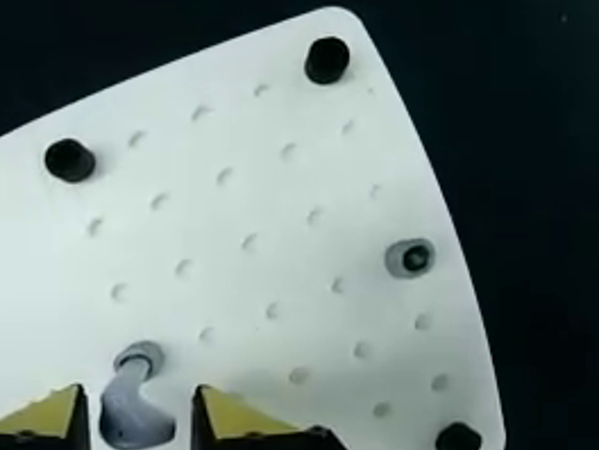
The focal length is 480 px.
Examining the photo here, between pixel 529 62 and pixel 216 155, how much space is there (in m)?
0.124

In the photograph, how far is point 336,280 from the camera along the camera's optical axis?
13.7 cm

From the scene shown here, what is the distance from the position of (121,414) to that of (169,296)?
0.044 m

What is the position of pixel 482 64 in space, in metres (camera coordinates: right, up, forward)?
(0.069, 0.054, 0.158)

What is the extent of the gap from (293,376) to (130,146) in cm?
8.2

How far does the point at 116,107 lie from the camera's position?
13.2 cm

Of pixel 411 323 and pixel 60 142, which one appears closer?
pixel 60 142

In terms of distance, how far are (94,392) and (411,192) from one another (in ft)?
0.363

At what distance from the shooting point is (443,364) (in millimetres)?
140

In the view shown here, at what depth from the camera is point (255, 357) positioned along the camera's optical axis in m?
0.132

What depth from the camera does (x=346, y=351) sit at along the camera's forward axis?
0.445ft

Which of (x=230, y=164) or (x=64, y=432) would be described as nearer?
(x=64, y=432)

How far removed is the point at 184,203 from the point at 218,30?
59mm

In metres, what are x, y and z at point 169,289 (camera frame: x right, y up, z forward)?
(-0.036, -0.018, 0.130)

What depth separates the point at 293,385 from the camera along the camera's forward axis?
0.436 ft

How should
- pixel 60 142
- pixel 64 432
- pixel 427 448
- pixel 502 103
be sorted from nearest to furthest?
pixel 64 432 → pixel 60 142 → pixel 427 448 → pixel 502 103

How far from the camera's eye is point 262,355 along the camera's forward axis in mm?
132

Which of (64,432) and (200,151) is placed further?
(200,151)

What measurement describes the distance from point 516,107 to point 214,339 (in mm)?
129

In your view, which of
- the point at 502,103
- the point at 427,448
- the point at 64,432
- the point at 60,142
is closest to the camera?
the point at 64,432

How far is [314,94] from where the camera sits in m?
0.140

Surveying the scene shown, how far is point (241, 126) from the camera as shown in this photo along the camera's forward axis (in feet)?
0.447

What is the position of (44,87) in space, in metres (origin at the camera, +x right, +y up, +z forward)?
(-0.082, 0.046, 0.137)
